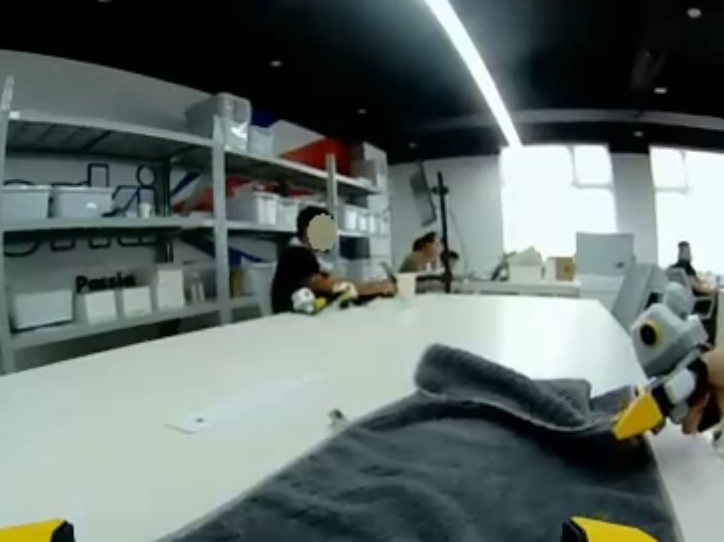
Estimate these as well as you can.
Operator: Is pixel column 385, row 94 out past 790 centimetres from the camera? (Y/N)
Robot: N
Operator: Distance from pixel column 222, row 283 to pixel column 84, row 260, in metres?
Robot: 0.959 metres
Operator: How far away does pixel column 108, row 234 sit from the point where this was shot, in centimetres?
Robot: 248.1 centimetres
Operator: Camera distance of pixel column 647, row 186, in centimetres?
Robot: 500.9 centimetres
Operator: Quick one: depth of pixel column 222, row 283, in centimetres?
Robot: 266.2 centimetres
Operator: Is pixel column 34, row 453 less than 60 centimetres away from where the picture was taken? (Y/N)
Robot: Y
